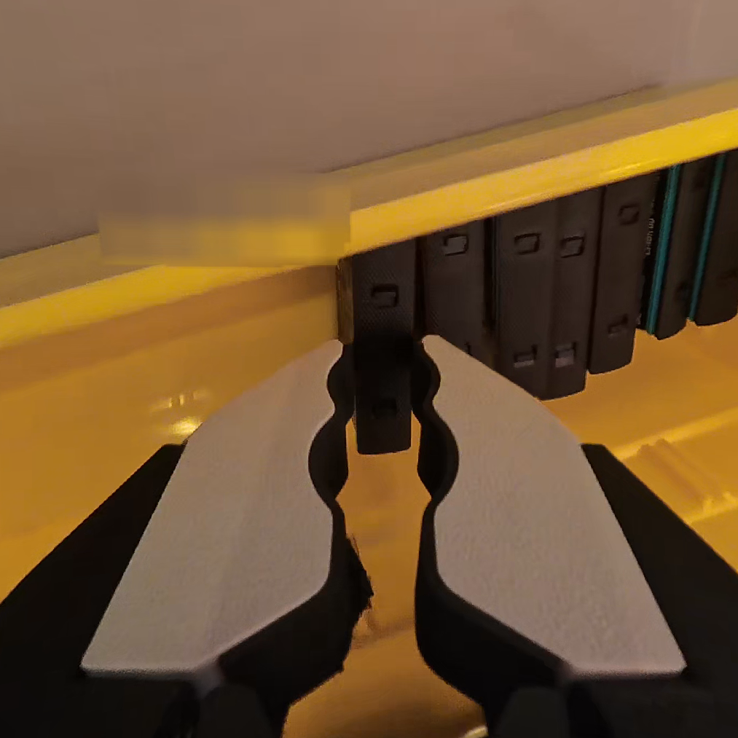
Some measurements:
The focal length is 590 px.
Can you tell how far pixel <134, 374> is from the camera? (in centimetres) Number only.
17.0
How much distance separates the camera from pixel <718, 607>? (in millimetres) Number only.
68
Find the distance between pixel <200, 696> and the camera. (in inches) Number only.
2.4
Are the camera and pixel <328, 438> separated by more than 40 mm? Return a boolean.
true
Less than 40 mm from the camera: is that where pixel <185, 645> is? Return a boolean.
false
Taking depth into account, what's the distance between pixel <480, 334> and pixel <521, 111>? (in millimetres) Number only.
70
